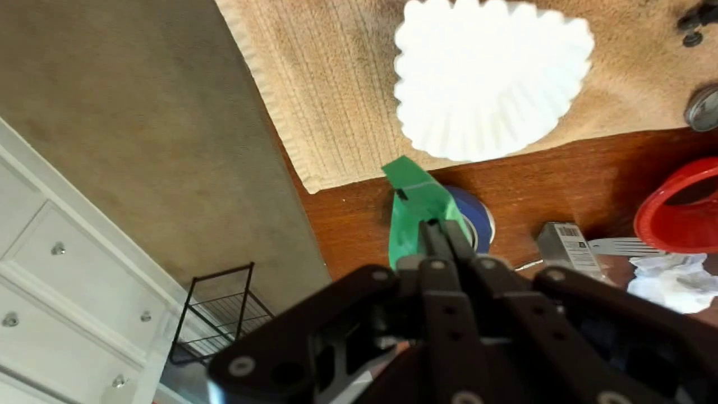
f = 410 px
How far away does the surface at column 278, row 32 sit from the point where this was shot?
34.2 cm
distance camera the surface at column 655, row 203
42.8 cm
Estimate depth: the surface at column 567, row 62.
29.1 cm
What's the camera's distance to the surface at column 646, row 256?
52.2 cm
